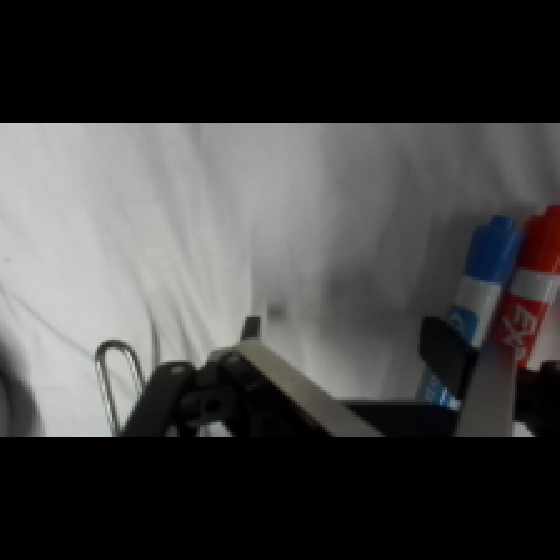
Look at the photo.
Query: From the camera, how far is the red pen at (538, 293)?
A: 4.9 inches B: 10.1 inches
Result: A
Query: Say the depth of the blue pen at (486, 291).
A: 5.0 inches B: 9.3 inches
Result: A
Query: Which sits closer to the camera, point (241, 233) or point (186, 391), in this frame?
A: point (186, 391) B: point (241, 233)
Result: A
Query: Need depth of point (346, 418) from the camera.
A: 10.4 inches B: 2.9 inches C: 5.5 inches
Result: B
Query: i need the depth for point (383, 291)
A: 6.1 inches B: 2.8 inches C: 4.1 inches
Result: A
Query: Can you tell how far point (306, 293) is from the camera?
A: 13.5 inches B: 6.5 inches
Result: B
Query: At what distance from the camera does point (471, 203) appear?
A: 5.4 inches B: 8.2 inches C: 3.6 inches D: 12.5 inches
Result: A
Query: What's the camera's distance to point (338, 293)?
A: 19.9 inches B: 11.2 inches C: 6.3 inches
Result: C
